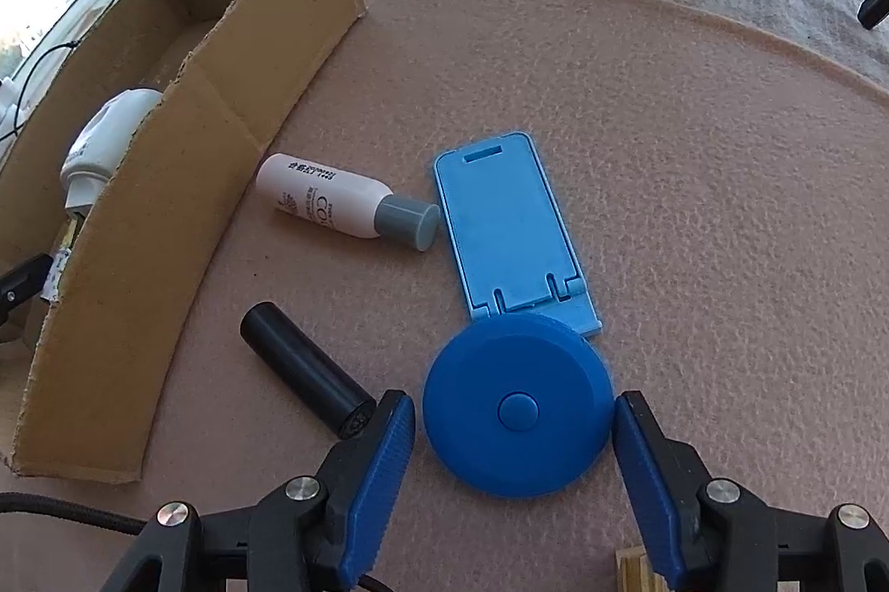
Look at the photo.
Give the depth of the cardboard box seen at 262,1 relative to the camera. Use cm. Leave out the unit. 13.2
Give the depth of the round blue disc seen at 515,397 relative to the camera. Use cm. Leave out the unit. 11.3
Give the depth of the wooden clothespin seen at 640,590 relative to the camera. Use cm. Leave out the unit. 9.9
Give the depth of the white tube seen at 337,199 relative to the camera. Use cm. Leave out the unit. 14.1
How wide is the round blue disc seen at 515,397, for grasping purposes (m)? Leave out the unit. 0.048
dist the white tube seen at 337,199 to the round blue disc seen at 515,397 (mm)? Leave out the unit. 85
